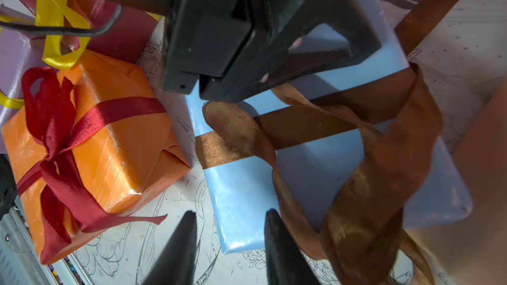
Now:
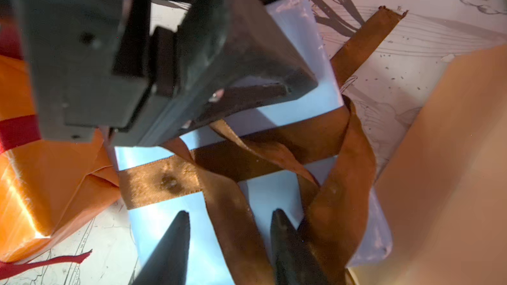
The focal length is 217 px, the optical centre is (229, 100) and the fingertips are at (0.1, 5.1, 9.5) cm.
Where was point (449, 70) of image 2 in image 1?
out of view
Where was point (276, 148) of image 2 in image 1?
[339, 108]
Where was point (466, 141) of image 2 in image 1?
out of view
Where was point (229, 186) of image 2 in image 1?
[294, 145]
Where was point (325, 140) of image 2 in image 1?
[390, 101]
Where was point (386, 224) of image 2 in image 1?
[464, 185]
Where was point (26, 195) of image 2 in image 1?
[122, 159]
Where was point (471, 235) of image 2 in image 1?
out of view
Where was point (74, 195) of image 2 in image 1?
[154, 164]
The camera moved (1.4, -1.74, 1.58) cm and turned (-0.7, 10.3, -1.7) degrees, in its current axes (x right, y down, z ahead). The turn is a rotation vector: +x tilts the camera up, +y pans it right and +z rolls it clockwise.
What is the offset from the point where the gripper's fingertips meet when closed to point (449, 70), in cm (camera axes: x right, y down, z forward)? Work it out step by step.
Same point in image 1: out of view, so can't triangulate
Depth ~ 16.5 cm
Right of the camera ~ 16.8 cm
Down from the camera ~ -2.1 cm
From the fingertips = (right, down, depth) - fingertips = (16.8, -2.1, 16.5) - (0.1, 5.1, 9.5) = (16.7, -7.2, 7.0) cm
Between the fingers? no
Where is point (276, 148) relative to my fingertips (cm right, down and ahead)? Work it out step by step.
Same point in image 1: (339, 108)
Lens distortion: small
With the camera's turn undone = (339, 108) rotated by (0.7, -10.3, 1.7) degrees = (293, 107)
Parallax in y = 107 - 148 = -41 px
Pixels from centre = 107 - 100 = 7 px
Depth = (focal length * move down - pixels from centre * move ahead) / parallax = (217 * (-1.74) - 7 * 1.58) / (-41) = (-377.58 - 11.06) / (-41) = -388.64 / (-41) = 9.5 cm
Right of the camera = (x - centre x) * depth / focal length = (276 - 229) * 9.5 / 217 = 2.1 cm
Down from the camera = (y - centre y) * depth / focal length = (148 - 100) * 9.5 / 217 = 2.1 cm
From the fingertips = (right, down, depth) - fingertips = (2.1, 2.1, 9.5) - (0.1, 5.1, 9.5) = (2.0, -3.0, 0.0) cm
Between the fingers? no
